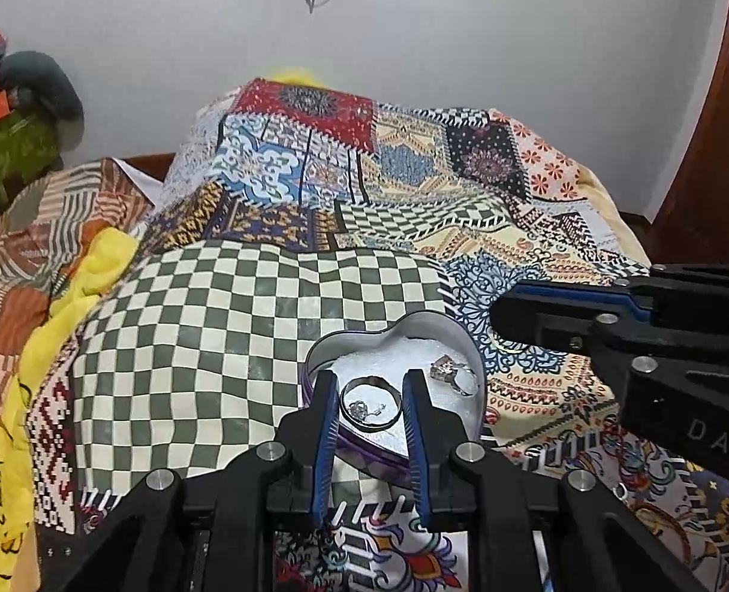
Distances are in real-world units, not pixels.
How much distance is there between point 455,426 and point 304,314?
15.6 cm

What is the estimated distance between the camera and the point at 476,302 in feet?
0.88

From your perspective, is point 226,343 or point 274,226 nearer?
point 226,343

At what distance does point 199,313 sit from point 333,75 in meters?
1.25

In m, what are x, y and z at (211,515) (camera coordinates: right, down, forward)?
(-0.033, 0.047, 0.064)

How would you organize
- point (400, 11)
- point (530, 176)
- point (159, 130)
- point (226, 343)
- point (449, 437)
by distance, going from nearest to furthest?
point (449, 437) → point (226, 343) → point (530, 176) → point (400, 11) → point (159, 130)

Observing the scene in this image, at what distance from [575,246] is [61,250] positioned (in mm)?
921

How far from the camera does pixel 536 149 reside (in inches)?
24.94

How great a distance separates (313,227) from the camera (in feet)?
1.13

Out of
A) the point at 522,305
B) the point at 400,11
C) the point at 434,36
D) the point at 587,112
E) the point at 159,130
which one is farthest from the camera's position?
the point at 587,112

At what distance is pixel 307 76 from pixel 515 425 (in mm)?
1314

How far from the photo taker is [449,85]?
1.23 m

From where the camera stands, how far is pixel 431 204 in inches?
17.73

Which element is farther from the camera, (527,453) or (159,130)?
(159,130)

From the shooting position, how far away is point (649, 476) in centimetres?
14.8

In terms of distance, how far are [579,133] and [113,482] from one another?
1900 mm

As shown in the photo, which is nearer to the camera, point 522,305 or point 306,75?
point 522,305

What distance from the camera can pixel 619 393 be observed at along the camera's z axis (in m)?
0.08

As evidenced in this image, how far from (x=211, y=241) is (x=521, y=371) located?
241mm

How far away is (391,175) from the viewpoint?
543mm

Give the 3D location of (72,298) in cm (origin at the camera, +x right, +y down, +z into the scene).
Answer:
(-31.1, 0.5, 30.1)

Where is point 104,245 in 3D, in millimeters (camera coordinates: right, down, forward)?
(-338, -64, 388)

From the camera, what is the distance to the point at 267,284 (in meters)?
0.24
